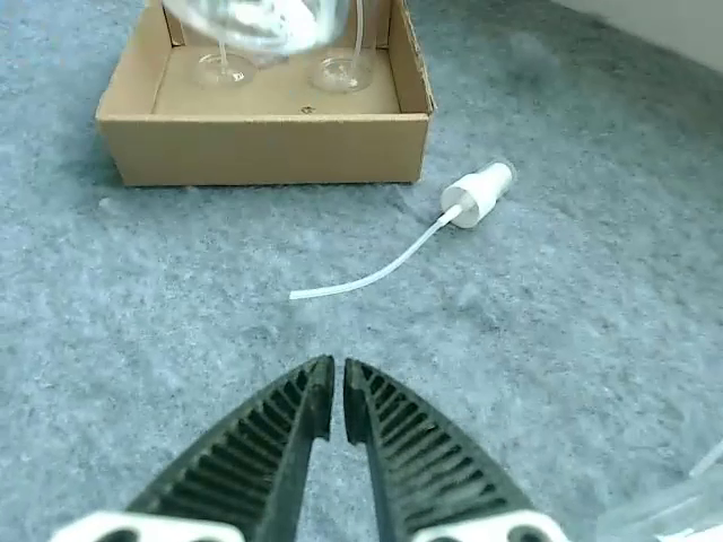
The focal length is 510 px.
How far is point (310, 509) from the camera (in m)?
0.168
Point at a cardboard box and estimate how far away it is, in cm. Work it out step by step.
Location: (174, 132)
Edge pixels: (103, 95), (429, 90)
Apparent size = √((429 − 103)² + (95 − 90)²) = 326 px
Real size ≈ 15.4 cm
Depth = focal length × real size ÷ apparent size = 510 × 15.4 ÷ 326 = 24.1 cm
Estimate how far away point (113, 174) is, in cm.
26.5
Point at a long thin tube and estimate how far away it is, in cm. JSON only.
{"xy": [330, 290], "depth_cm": 22.6}
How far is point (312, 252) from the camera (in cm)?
24.0
